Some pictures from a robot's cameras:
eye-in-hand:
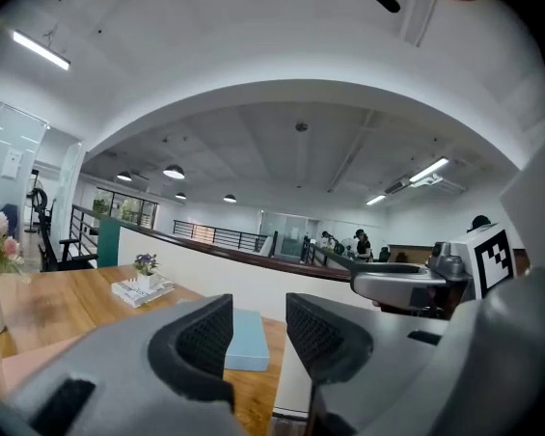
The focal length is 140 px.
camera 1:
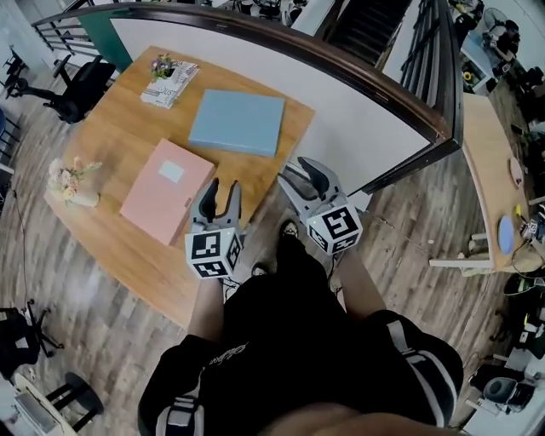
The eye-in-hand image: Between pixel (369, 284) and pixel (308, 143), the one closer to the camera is pixel (369, 284).
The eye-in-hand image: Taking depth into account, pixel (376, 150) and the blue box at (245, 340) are 409.8cm apart.
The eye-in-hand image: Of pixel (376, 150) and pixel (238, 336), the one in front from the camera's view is pixel (238, 336).
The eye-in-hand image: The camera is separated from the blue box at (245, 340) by 32.9cm.
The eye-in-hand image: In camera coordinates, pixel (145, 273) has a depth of 45.3cm.
